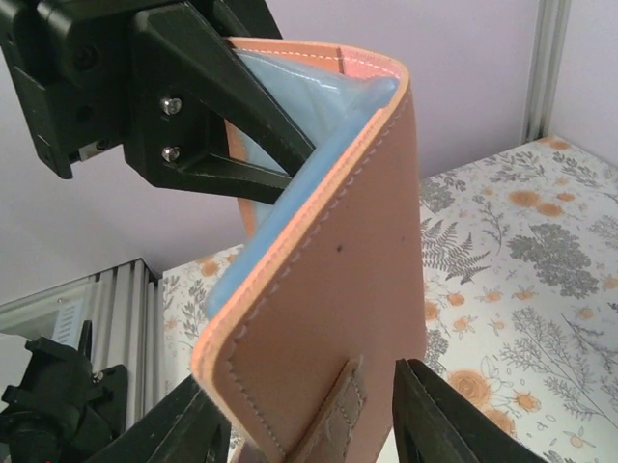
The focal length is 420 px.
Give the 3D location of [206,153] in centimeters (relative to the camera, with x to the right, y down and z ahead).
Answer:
(-4.0, -3.0, 16.1)

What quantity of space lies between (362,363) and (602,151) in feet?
2.355

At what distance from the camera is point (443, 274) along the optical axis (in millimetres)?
536

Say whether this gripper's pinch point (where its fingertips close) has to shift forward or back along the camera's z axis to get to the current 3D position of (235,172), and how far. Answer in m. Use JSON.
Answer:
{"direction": "forward", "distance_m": 0.058}

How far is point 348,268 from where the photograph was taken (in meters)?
0.079

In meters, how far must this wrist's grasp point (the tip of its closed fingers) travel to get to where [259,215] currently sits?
0.086

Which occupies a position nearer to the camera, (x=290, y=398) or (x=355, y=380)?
(x=290, y=398)

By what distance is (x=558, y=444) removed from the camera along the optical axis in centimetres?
36.3

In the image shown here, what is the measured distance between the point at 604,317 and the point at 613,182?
255 mm

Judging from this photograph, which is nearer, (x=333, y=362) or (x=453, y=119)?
(x=333, y=362)

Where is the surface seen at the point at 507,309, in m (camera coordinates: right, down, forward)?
(0.230, 0.090, 0.477)

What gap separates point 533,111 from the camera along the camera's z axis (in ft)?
2.358

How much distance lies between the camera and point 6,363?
337mm

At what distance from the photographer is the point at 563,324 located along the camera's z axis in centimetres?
44.8

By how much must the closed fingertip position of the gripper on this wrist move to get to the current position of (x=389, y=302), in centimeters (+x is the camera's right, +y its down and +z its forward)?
(1.8, -1.7, 0.6)

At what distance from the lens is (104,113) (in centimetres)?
14.4

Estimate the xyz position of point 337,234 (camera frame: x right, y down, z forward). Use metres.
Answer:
(0.005, 0.001, 0.072)

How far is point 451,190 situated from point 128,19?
1.993 feet

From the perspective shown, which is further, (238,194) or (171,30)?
(238,194)

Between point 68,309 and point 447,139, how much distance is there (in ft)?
2.217

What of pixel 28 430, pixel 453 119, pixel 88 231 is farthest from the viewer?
pixel 453 119

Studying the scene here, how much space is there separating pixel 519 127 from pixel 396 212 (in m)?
0.765

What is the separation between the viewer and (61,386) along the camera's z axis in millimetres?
363

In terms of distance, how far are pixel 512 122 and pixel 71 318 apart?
2.604 feet

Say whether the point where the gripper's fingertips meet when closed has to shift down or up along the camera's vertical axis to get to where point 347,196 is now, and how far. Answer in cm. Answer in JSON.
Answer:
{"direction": "up", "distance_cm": 4.1}

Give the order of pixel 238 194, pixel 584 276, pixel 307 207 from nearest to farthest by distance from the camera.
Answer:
pixel 307 207 → pixel 238 194 → pixel 584 276

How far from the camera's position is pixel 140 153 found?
0.507 ft
